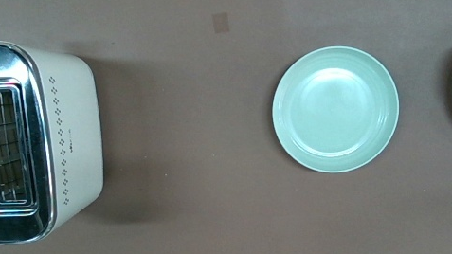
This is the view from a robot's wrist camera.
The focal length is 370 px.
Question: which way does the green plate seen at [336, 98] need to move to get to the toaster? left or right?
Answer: left

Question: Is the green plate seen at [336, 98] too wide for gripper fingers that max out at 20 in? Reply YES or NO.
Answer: NO

